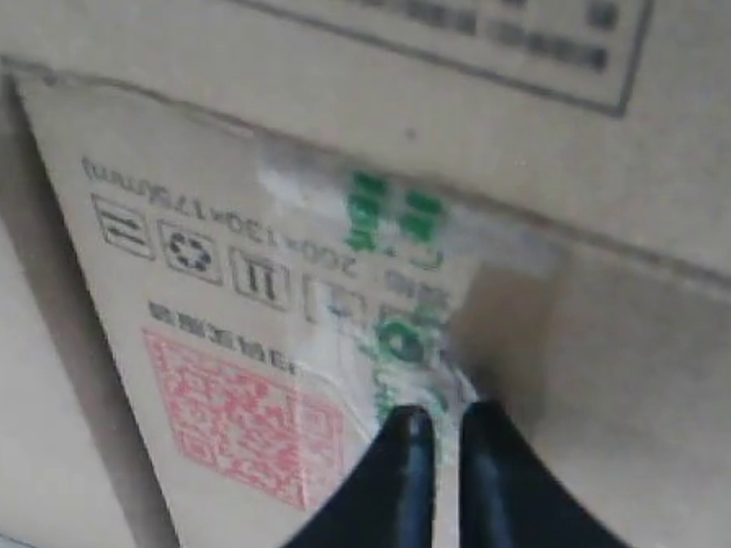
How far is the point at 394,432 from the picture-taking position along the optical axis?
104 mm

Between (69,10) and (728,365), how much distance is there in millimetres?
95

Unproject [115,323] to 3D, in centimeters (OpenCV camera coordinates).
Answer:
(-4.6, 0.9, 15.4)

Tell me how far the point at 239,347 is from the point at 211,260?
0.020 m

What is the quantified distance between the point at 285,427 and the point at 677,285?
0.279 feet

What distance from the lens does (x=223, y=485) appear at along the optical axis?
0.601 feet

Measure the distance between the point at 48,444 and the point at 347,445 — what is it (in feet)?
0.258

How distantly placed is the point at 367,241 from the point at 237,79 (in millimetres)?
27

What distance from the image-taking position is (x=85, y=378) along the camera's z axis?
166 millimetres

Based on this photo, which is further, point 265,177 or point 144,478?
point 144,478

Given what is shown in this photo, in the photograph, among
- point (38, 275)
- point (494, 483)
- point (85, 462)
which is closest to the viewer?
point (494, 483)

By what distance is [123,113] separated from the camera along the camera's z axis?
11.5 centimetres

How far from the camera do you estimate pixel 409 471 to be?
0.093 metres

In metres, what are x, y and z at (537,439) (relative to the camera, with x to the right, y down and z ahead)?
(0.027, 0.026, 0.126)

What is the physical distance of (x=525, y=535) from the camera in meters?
0.078

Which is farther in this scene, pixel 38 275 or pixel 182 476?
pixel 182 476

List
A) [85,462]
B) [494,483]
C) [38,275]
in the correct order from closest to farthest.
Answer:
[494,483], [38,275], [85,462]

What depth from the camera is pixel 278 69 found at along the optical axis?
0.324 feet

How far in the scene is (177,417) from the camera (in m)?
0.170

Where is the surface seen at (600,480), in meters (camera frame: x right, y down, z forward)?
(0.037, 0.033, 0.126)

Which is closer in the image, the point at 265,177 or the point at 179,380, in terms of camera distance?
the point at 265,177

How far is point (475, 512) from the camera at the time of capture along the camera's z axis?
96mm

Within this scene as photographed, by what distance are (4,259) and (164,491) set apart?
81 millimetres
